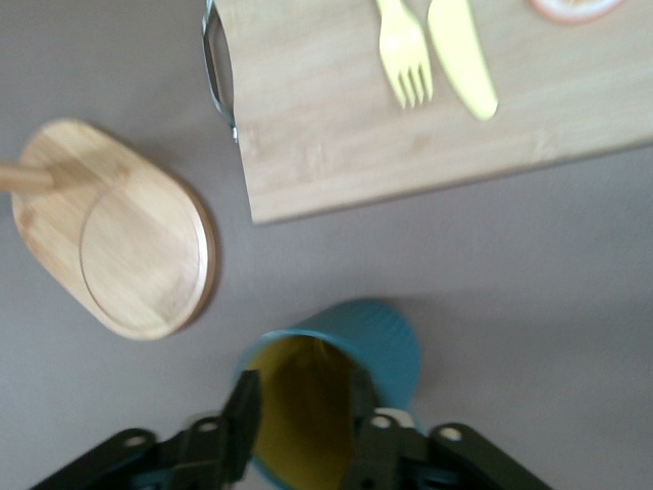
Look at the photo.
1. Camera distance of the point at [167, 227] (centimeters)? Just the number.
30.3
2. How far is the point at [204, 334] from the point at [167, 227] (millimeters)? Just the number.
90
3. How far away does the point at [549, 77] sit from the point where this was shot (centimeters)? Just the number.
21.2
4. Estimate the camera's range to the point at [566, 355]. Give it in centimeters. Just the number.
23.5
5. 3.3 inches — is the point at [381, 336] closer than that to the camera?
nope
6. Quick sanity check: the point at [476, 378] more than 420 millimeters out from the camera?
nope
